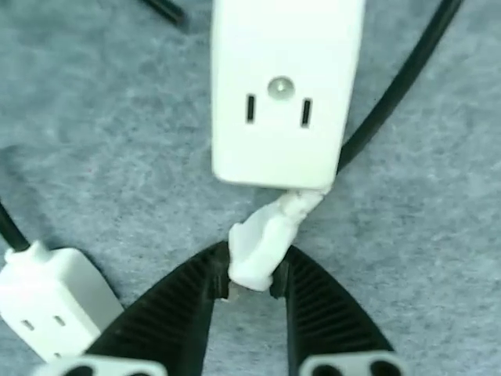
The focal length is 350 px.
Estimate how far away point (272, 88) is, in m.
0.07
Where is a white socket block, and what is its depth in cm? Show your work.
Pixel: (282, 93)
Endpoints: (211, 94), (351, 94)
Size in the image = 351 - 211 = 140 px
Physical size ~ 3.0 cm
Depth = focal length * physical size / size in the image = 350 * 3.0 / 140 = 7.5 cm
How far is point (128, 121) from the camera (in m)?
0.10
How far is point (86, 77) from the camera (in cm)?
9.9
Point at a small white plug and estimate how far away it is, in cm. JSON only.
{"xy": [262, 239], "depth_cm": 10.3}
